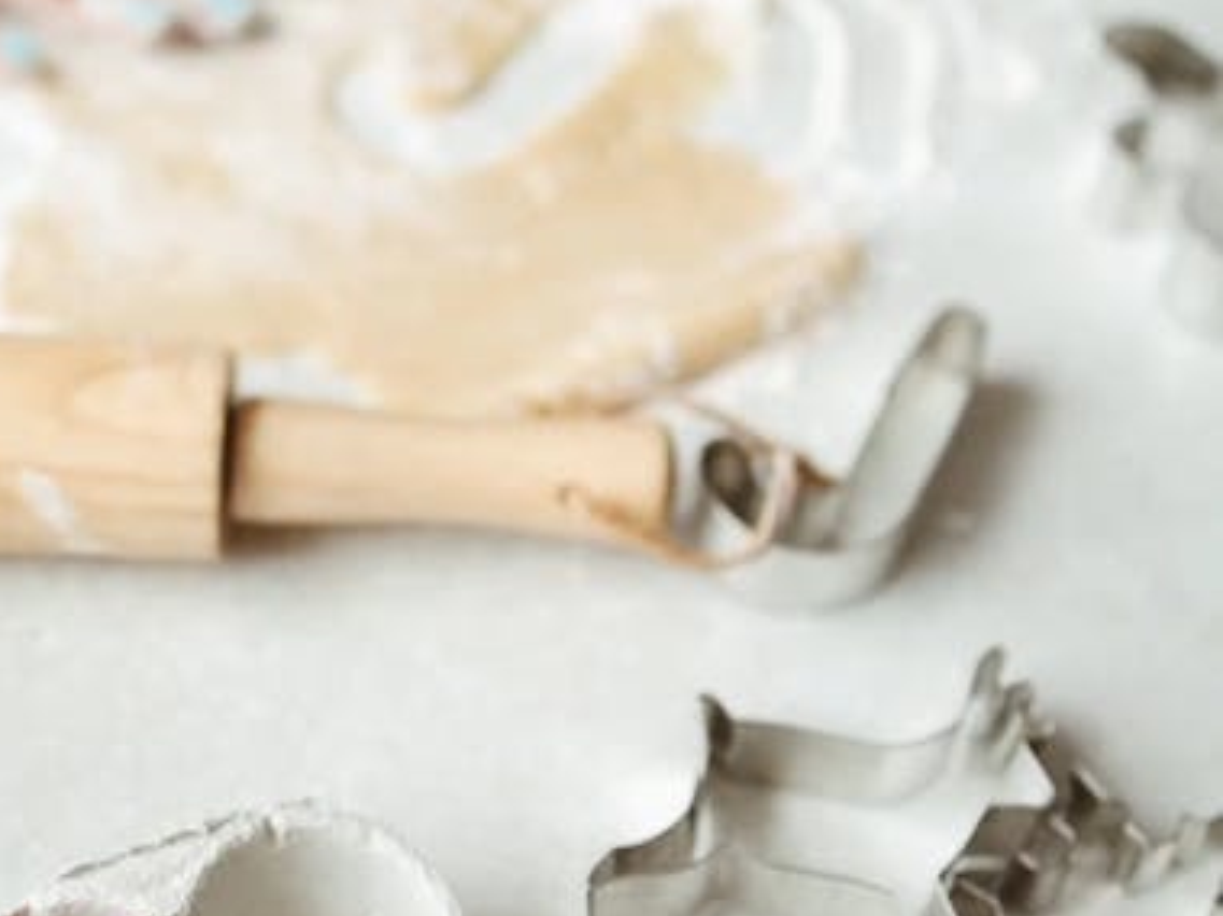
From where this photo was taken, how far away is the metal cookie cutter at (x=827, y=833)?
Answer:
32.2 inches
